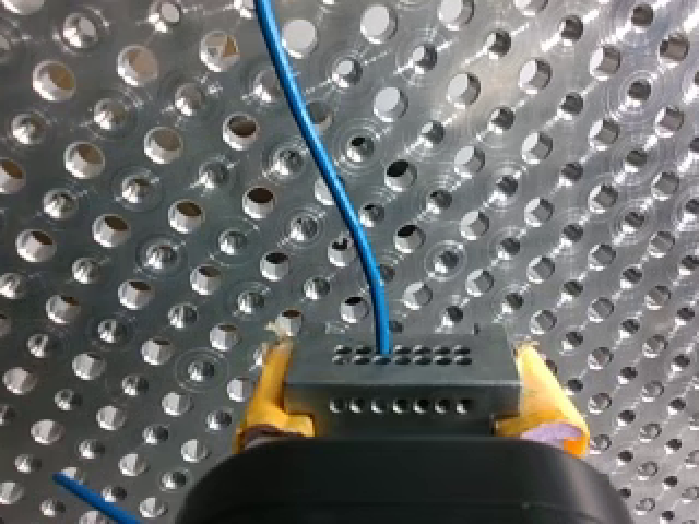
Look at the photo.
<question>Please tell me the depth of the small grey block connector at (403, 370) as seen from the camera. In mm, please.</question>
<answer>116</answer>
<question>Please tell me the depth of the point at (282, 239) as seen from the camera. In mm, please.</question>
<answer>190</answer>
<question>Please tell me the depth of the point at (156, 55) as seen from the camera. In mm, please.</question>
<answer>165</answer>
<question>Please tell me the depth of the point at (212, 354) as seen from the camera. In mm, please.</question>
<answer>204</answer>
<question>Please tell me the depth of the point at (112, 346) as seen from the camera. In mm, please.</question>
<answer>198</answer>
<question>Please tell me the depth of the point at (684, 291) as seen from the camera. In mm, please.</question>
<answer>215</answer>
